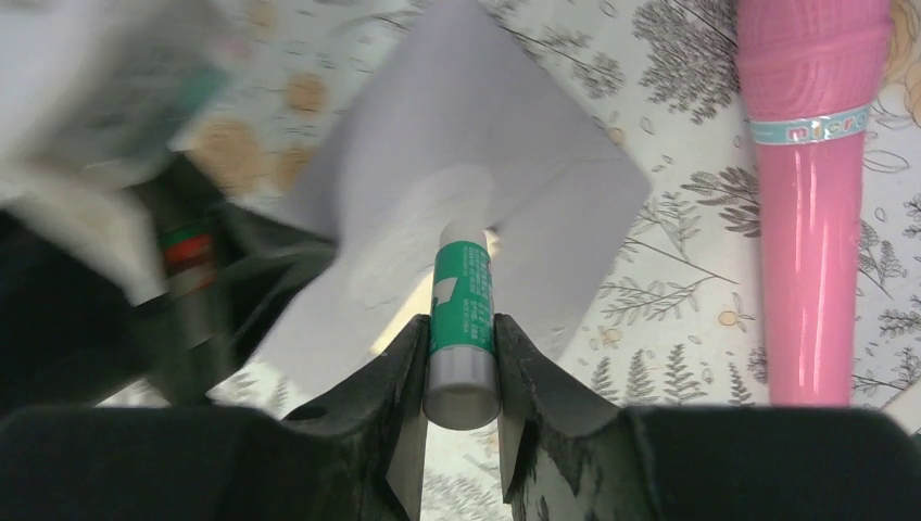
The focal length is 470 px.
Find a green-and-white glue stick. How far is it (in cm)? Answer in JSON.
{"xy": [464, 293], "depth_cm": 13.7}
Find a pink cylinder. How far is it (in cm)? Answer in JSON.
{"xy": [815, 217], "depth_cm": 17.9}
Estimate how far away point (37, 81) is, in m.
0.077
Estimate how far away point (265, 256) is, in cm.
17.0
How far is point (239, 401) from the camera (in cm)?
29.1
